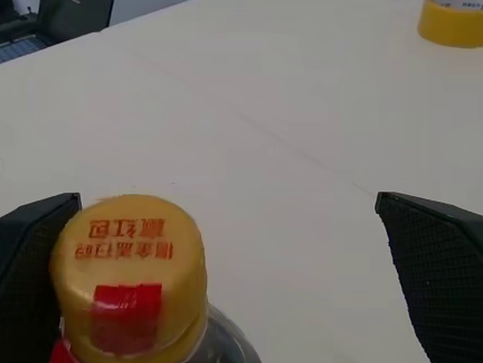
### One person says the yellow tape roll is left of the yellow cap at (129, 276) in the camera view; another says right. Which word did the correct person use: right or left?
right

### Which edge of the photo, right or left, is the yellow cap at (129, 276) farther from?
right

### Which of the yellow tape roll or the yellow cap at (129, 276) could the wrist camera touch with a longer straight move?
the yellow tape roll

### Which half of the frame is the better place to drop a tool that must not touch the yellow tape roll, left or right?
left

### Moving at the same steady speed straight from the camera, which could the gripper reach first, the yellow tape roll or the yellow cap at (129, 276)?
the yellow cap

